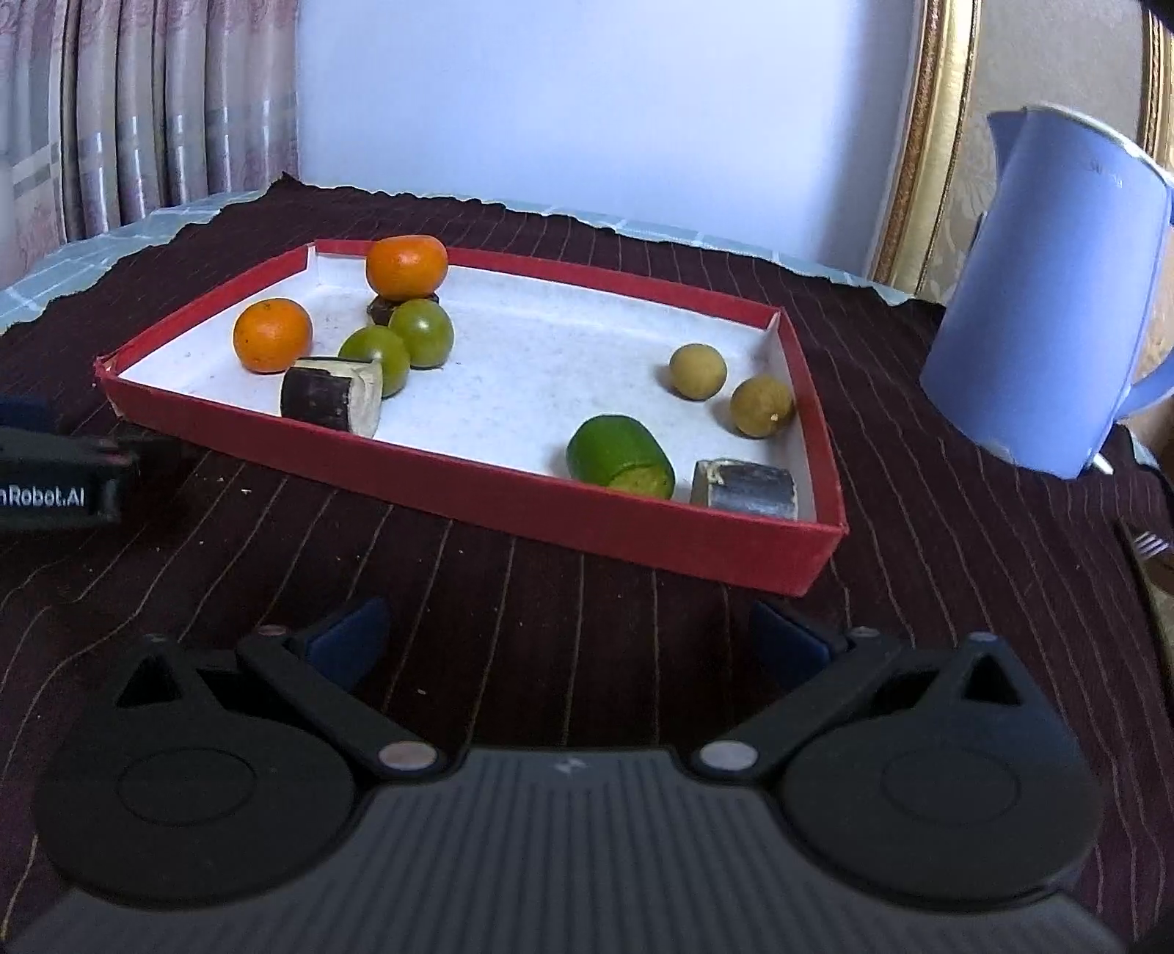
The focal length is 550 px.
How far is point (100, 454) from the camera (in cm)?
11.9
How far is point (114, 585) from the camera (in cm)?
13.5
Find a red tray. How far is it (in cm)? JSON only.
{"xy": [514, 514], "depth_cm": 17.1}
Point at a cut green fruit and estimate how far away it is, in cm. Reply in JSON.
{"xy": [621, 457], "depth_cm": 17.3}
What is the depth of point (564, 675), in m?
0.14
